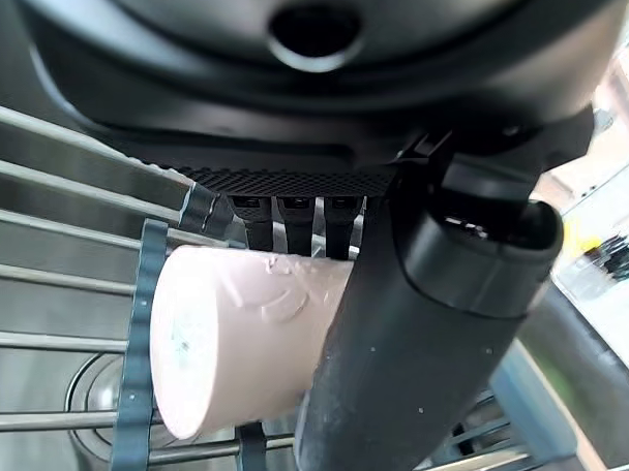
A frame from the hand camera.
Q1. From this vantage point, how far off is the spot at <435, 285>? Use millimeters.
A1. 60mm.

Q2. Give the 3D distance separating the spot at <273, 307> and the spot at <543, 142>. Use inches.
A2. 3.0in.

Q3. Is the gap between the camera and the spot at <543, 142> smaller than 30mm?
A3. No.

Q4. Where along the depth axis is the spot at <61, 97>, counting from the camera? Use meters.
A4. 0.054m.

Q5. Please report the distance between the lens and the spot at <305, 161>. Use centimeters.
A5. 6.6cm.

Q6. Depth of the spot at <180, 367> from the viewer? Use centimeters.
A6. 9.8cm.

